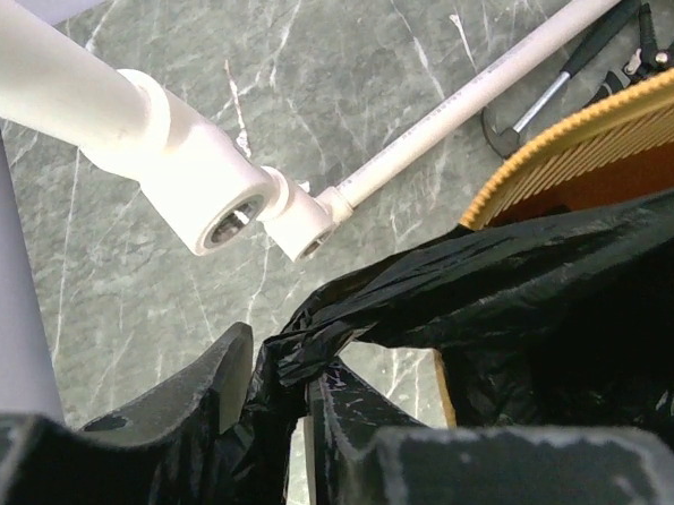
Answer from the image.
### Tell me: right or left, which way does the white pipe at column 528, row 48 have to move to be centred across the width of the photo?
a: right b: left
b

### To avoid a collision with the hammer at column 505, row 140, should the gripper sidestep left or right?
a: right b: left
b

### Which way, up or down in the image, would the white pipe at column 528, row 48 have to slide to end up at the hammer at column 505, row 140?
a: down b: up
a

